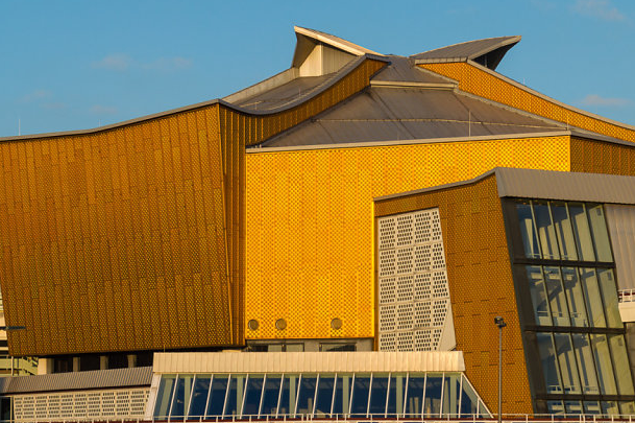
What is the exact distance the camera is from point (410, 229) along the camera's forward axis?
7301 centimetres

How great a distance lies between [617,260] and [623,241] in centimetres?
113

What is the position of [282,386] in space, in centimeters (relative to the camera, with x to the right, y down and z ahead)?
(-174, 861, 6788)

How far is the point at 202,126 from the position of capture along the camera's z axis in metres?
75.7

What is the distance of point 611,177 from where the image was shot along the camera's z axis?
232 ft

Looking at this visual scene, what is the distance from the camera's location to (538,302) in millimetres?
66899

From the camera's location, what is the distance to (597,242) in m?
69.6

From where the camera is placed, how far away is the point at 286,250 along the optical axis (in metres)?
76.0

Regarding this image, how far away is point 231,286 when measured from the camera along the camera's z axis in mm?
75682

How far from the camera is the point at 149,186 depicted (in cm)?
7829

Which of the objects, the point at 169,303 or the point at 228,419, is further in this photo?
the point at 169,303

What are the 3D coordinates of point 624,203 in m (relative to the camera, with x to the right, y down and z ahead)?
(15.45, -0.42, 70.07)

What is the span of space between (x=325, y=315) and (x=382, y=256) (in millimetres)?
4526

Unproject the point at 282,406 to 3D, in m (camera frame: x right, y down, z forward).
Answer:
(-1.73, 9.50, 67.30)

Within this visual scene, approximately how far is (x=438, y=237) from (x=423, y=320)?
4.30m

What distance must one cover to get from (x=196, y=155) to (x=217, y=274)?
6633 mm

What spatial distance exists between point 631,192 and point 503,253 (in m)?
8.39

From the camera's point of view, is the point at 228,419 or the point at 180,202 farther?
the point at 180,202

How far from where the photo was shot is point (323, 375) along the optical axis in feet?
224

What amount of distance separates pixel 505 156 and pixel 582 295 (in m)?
9.92
